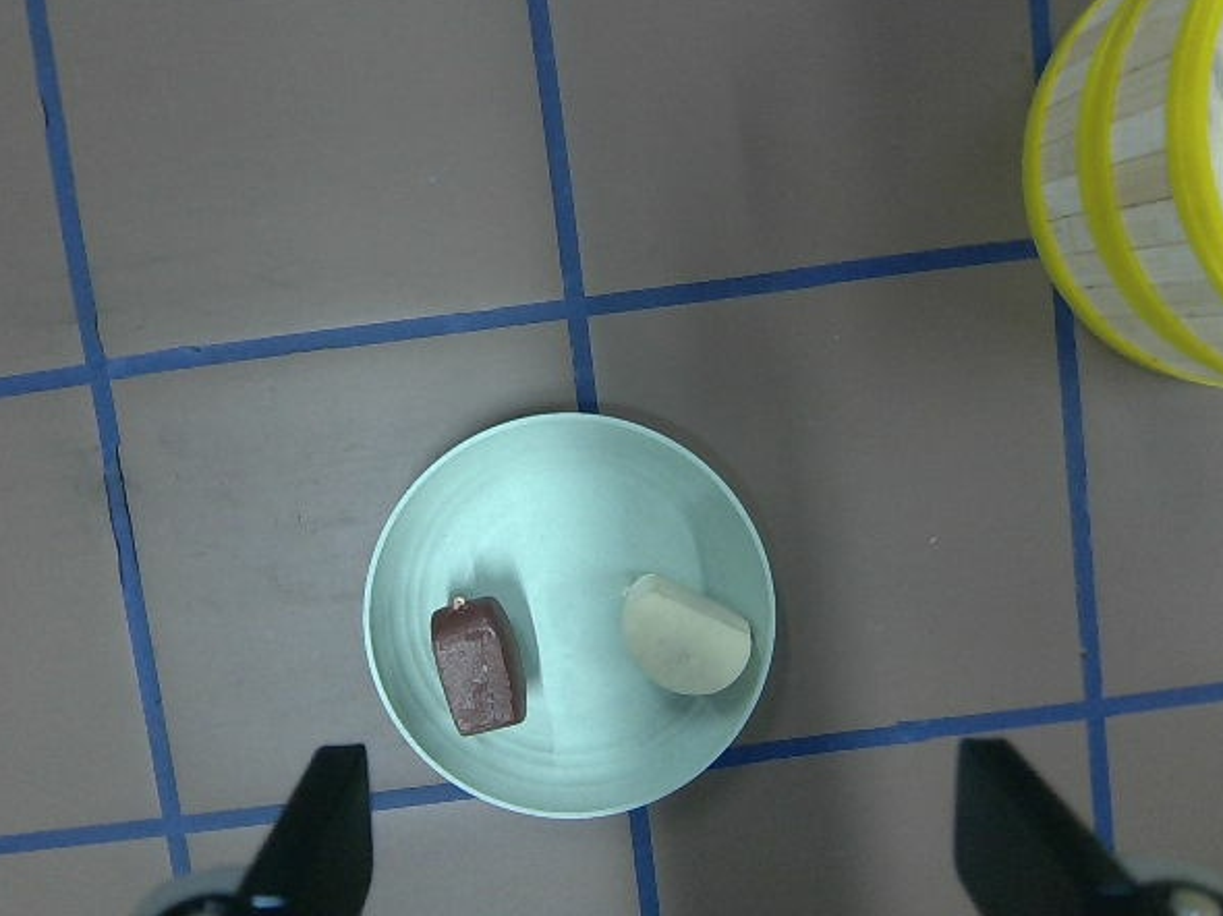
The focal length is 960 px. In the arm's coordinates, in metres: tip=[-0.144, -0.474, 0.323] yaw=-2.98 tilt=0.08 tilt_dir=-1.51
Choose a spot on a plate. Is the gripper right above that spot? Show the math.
Plate: at (554, 500)
Where the gripper would land: (607, 518)
Error right in the image ≈ -0.027 m
Error up in the image ≈ 0.009 m
Image right, in the arm's axes = (cos(yaw), sin(yaw)) = (cos(-2.98), sin(-2.98)) = (-0.987, -0.161)
Image up, in the arm's axes = (-sin(yaw), cos(yaw)) = (0.161, -0.987)
Move = error right · image right + error up · image up = -0.027 · (-0.987, -0.161) + 0.009 · (0.161, -0.987) = (0.028, -0.005) m
New position = tip + move = (-0.144, -0.474) + (0.028, -0.005) = (-0.116, -0.479) m
Distance to move = √(0.028² + (-0.005)²) = 0.028 m
Lined up (within 0.02 m)? 0.028 ≥ 0.02, so no
